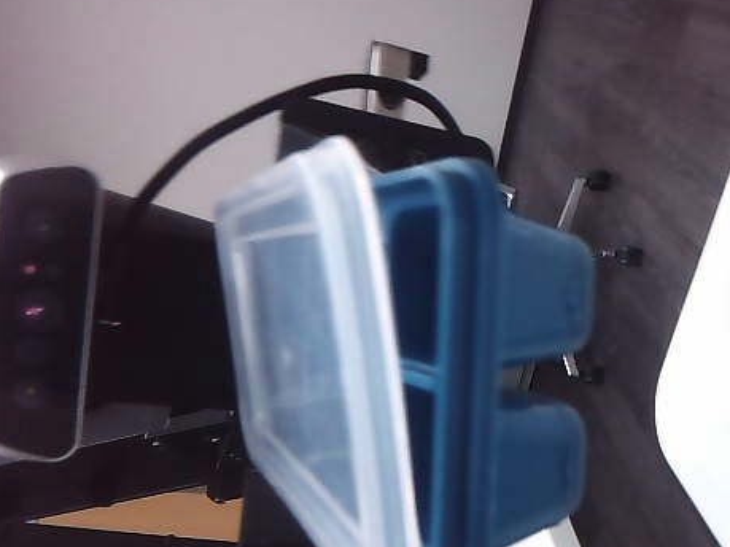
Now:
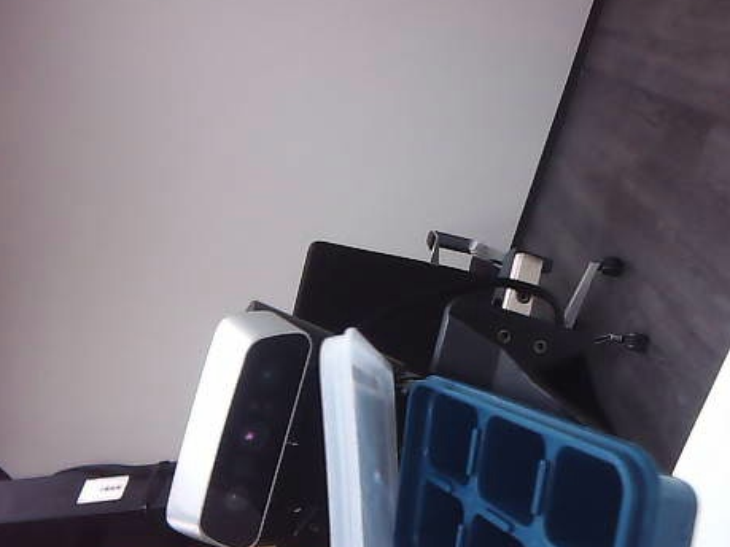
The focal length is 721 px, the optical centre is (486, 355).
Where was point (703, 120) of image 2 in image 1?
[680, 9]
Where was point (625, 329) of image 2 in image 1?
[618, 244]
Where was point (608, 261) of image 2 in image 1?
[594, 175]
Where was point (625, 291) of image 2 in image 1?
[615, 205]
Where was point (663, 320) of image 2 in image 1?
[656, 229]
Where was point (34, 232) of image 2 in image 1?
hidden
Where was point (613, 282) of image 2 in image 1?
[601, 196]
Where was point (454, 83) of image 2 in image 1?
[415, 3]
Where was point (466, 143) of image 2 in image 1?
[436, 68]
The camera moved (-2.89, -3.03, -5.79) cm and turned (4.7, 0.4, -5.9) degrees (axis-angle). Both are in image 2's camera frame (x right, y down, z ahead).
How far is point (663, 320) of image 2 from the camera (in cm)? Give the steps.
Match in image 1: (656, 229)
Lens distortion: small
With the camera's turn undone = (656, 229) rotated by (-4.7, -0.4, 5.9) degrees = (658, 307)
Parallax in y = 307 - 320 = -13 px
Pixels from centre = 307 - 355 = -48 px
Depth = (focal length · move down - pixels from centre · move ahead) / parallax = (721 · (-3.03) - (-48) · (-5.79)) / (-13) = (-2184.63 - 277.92) / (-13) = -2462.55 / (-13) = 189.4 cm
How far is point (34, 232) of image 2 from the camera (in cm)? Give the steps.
Match in image 1: hidden, so can't triangulate
Estimated depth ≈ 262.5 cm
